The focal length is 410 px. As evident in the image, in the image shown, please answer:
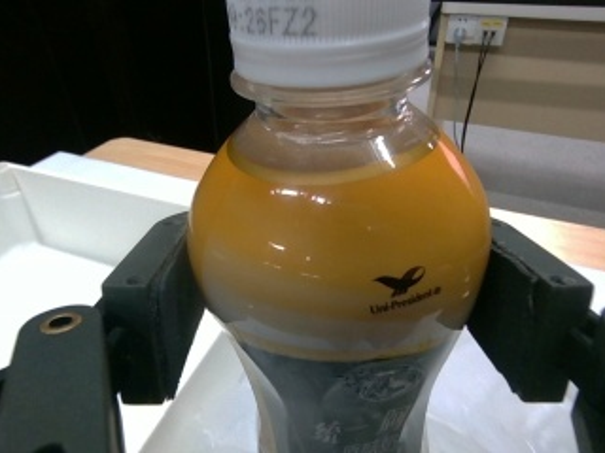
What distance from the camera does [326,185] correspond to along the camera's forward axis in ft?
0.21

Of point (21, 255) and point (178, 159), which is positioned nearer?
point (21, 255)

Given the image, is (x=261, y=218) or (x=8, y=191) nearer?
(x=261, y=218)

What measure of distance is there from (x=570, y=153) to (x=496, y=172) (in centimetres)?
42.1

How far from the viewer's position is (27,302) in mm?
349

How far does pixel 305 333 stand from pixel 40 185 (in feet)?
1.25

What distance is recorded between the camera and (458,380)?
0.27 m

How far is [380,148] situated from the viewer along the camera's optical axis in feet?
0.22

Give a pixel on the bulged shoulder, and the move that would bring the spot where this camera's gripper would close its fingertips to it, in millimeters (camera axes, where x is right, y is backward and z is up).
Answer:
(341, 255), offset (-4, 49, 2)

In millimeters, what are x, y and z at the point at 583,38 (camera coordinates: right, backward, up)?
(806, -1163, 540)

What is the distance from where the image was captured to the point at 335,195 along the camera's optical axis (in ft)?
0.21

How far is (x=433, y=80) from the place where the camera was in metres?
1.42

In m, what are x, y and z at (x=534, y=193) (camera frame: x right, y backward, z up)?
(0.966, -1.699, 0.138)

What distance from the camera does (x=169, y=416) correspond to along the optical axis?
7.44 inches

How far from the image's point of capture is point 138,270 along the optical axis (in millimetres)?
74

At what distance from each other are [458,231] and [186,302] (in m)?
0.06

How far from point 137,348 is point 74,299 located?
326 mm

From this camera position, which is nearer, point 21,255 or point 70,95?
point 21,255
